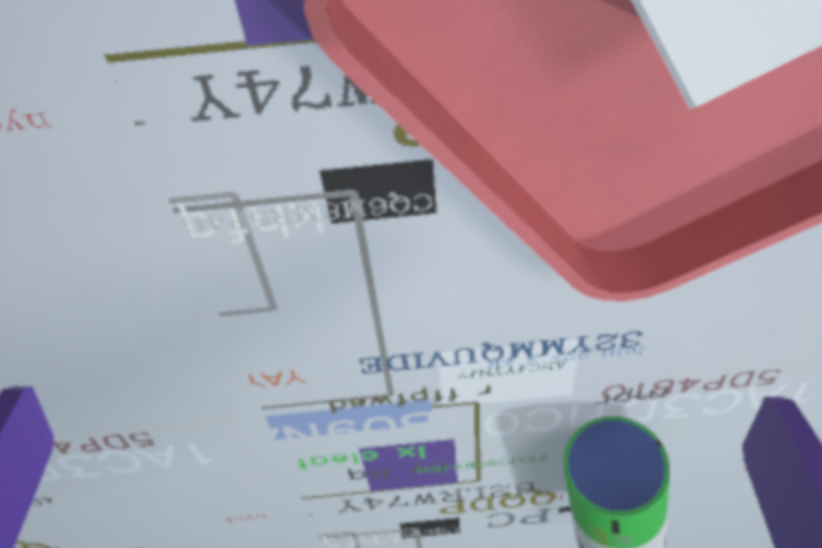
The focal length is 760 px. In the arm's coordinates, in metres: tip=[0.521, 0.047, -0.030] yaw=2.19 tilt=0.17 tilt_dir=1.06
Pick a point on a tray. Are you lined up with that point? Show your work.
Tray: pixel (557, 35)
Where the gripper would land: (380, 89)
Offset right in the image ≈ 0.032 m
Offset up in the image ≈ 0.014 m
Image right, in the arm's axes = (cos(yaw), sin(yaw)) = (cos(2.19), sin(2.19)) = (-0.580, 0.814)
Image up, in the arm's axes = (-sin(yaw), cos(yaw)) = (-0.814, -0.580)
Move = offset right * image right + offset up * image up = 0.032 * (-0.580, 0.814) + 0.014 * (-0.814, -0.580) = (-0.030, 0.018) m
Goal = tip + move = (0.521, 0.047) + (-0.030, 0.018) = (0.491, 0.065) m
Length of the move = sqrt((-0.030)^2 + 0.018^2) = 0.035 m
Lined up (within 0.02 m)? 0.035 >= 0.02, so no
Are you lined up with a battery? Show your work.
Battery: pixel (619, 495)
Where the gripper would land: (380, 89)
Offset right in the image ≈ 0.071 m
Offset up in the image ≈ -0.138 m
Image right, in the arm's axes = (cos(yaw), sin(yaw)) = (cos(2.19), sin(2.19)) = (-0.580, 0.814)
Image up, in the arm's axes = (-sin(yaw), cos(yaw)) = (-0.814, -0.580)
Move = offset right * image right + offset up * image up = 0.071 * (-0.580, 0.814) + (-0.138) * (-0.814, -0.580) = (0.071, 0.138) m
Goal = tip + move = (0.521, 0.047) + (0.071, 0.138) = (0.592, 0.185) m
Length of the move = sqrt(0.071^2 + 0.138^2) = 0.155 m
Lined up (within 0.02 m)? 0.155 >= 0.02, so no
